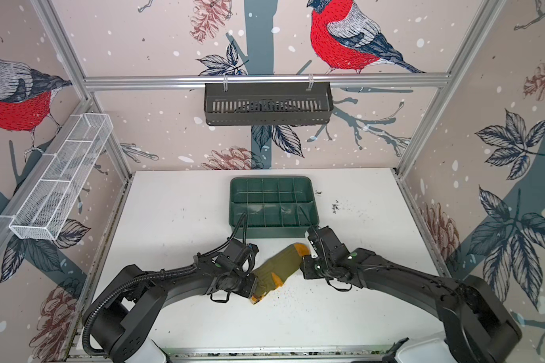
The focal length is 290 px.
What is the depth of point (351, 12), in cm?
82.6
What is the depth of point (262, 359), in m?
0.797
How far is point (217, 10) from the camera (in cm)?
82.1
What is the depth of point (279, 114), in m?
1.061
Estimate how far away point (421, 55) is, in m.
0.898
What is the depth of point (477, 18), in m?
0.808
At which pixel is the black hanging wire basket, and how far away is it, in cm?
(226, 104), 95.2 cm
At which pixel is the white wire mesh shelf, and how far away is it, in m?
(57, 176), 0.787 m
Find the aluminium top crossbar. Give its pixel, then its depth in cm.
(92, 82), 93.8 cm
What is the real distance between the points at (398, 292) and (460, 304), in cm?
11.1
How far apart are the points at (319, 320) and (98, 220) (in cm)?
88.5
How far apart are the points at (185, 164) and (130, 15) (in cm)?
56.0
